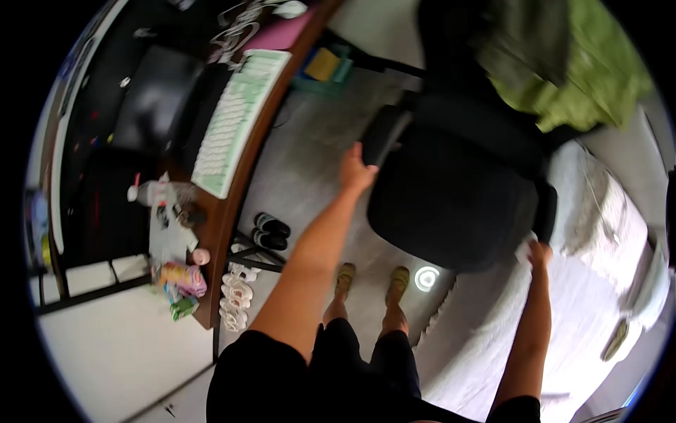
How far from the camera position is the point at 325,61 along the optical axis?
92.9 centimetres

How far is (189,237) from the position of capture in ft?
1.713

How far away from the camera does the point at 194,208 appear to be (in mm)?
488

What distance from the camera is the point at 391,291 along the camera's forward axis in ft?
3.556

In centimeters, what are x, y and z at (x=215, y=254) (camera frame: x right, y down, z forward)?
(-38.4, 9.6, 50.5)

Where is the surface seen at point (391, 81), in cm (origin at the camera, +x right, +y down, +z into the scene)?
(26.1, -93.5, 123.7)

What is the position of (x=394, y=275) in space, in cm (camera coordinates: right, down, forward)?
(21.5, 29.2, 108.9)

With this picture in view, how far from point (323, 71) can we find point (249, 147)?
0.788 meters

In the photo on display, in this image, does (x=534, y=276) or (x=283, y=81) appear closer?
(x=534, y=276)

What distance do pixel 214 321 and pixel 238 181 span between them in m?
0.485

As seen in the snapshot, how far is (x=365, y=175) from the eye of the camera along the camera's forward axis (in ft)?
1.615

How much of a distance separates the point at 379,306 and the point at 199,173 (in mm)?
1208

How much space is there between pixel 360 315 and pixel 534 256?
1.130 meters

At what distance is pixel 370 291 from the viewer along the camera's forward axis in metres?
1.306

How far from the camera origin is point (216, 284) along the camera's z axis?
20.91 inches

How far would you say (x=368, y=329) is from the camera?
4.259 feet

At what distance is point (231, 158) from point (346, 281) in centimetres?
87.4

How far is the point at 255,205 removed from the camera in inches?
50.22

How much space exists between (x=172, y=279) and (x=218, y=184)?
43.1cm
